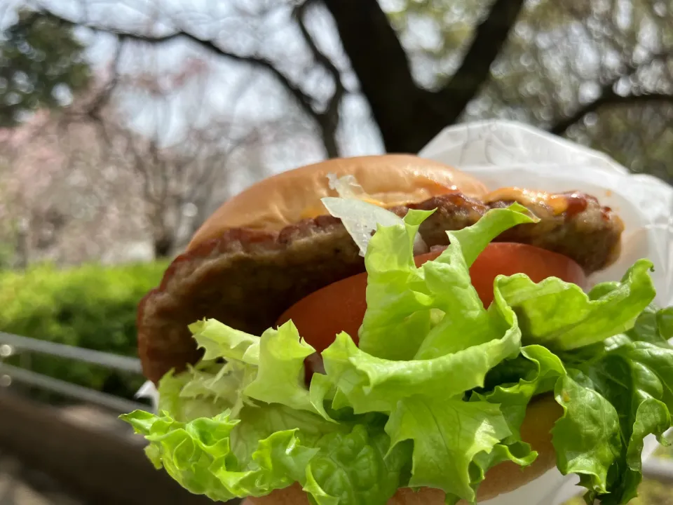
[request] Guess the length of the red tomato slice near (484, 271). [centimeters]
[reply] Approx. 6.4 cm.
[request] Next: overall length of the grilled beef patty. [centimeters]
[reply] Approx. 10.5 cm.
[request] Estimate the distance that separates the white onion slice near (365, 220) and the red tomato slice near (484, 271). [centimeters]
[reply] Approx. 2.8 cm.
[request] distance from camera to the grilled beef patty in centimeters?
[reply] Approx. 16.6 cm.
